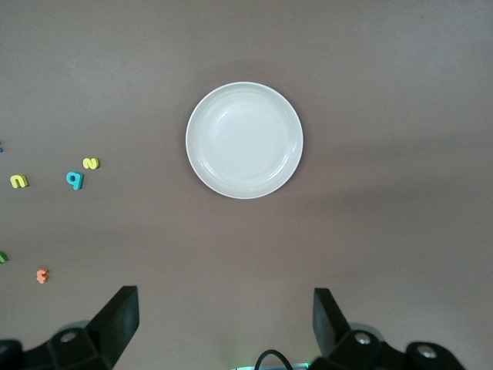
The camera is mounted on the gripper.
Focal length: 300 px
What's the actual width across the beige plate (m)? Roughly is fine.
About 0.20 metres.
